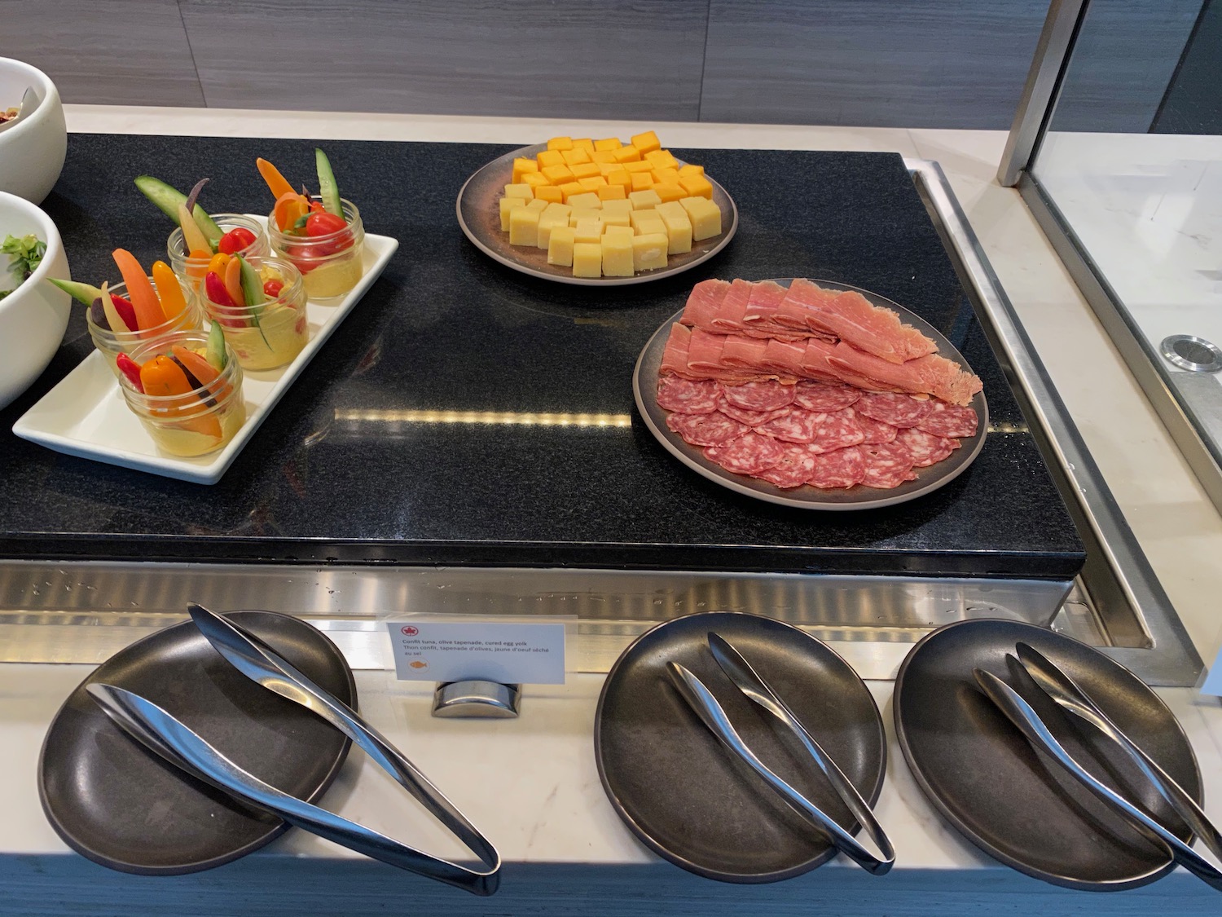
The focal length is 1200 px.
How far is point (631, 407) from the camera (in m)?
0.847
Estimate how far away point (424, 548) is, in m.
0.749
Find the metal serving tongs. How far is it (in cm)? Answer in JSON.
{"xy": [336, 716], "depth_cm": 67.6}
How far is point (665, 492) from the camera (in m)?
0.779
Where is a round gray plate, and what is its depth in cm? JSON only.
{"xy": [806, 491], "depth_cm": 76.2}
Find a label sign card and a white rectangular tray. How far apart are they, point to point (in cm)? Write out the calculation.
Label sign card: pixel (479, 650), depth ≈ 70.7 cm
White rectangular tray: pixel (129, 444), depth ≈ 77.5 cm
Offset across the image ≈ 26.4 cm
Depth offset = 77.5 − 70.7 = 6.8 cm
Distance = √(offset across the image² + depth offset²) = √(26.4² + 6.8²) = 27.3 cm
